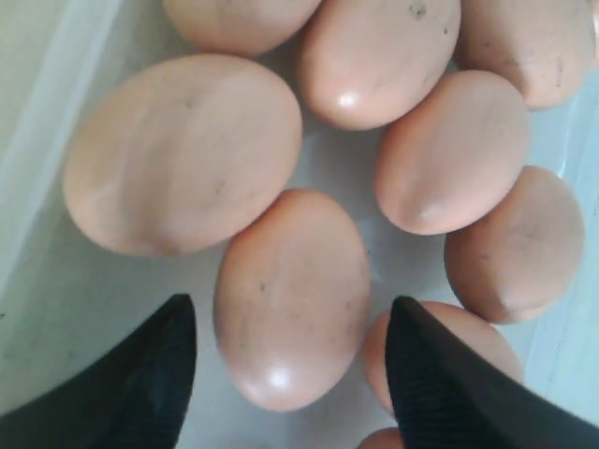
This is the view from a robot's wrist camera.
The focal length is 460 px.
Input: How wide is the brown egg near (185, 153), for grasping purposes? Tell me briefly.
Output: The width of the brown egg near (185, 153) is 5.5 cm.
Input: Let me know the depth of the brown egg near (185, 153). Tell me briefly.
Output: The brown egg near (185, 153) lies at roughly 9.2 cm from the camera.
